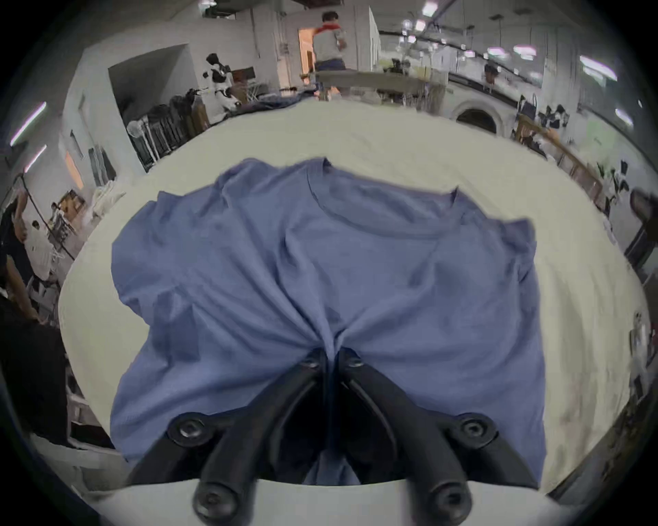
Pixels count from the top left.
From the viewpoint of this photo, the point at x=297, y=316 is 0.155 meters away.
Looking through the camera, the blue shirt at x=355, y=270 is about 0.178 meters away.
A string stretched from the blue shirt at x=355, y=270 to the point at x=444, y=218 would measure 0.135 meters.
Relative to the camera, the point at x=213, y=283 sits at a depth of 0.170 meters.
